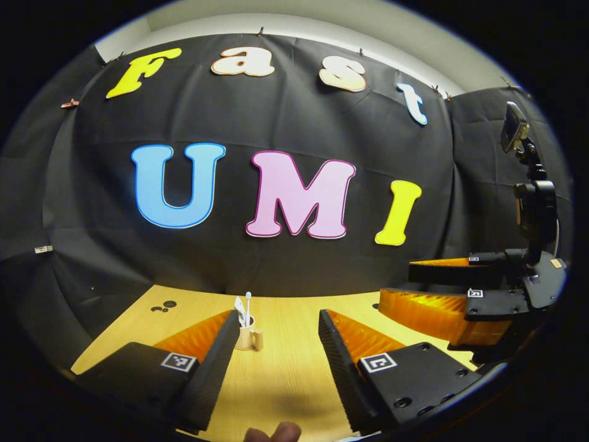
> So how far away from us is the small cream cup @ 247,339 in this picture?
~43.9 centimetres
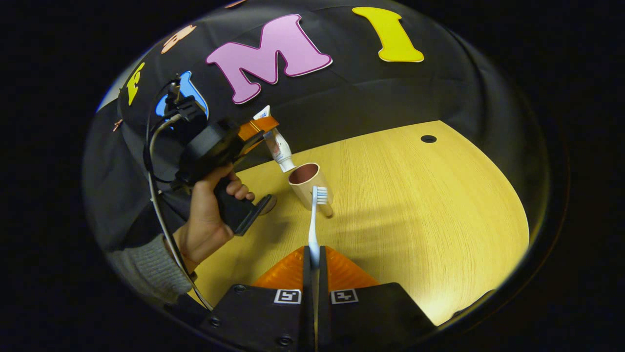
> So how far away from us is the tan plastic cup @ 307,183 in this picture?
~31.0 centimetres
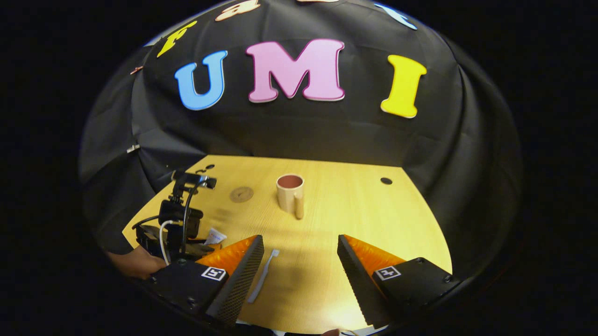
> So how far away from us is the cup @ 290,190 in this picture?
~37.6 centimetres
